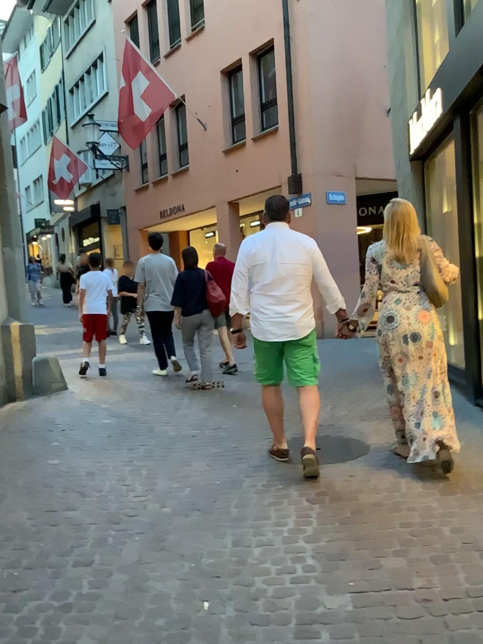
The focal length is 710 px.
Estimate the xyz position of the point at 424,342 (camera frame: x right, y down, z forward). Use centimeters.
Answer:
(112, 12, 430)

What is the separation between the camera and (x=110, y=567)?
3.23 m

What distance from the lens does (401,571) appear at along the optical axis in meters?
3.00

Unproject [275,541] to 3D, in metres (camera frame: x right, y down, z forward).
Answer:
(0.17, 1.06, 3.42)

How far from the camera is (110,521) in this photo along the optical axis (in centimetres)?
382

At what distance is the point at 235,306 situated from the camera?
182 inches

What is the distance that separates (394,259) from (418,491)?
141cm

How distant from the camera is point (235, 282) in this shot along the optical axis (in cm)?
462

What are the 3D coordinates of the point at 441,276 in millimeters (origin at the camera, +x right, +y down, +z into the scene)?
(1220, -281, 4310)

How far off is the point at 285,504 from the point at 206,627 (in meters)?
1.32

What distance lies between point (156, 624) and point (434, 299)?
2.57 meters

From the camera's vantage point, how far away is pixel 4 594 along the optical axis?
9.89ft

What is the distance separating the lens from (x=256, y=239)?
457cm

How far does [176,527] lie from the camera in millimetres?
3684

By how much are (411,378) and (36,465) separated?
2.62 metres

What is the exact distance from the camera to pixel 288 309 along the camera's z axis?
4442 mm
